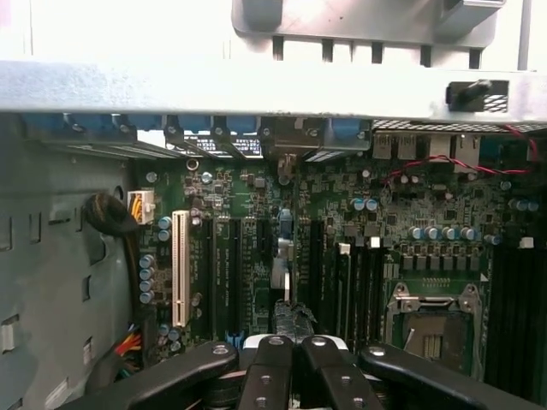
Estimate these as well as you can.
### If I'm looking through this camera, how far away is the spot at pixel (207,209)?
25.7 cm

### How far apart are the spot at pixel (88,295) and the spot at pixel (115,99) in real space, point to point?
14.7 cm

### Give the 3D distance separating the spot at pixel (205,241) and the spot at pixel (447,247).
18.7 cm

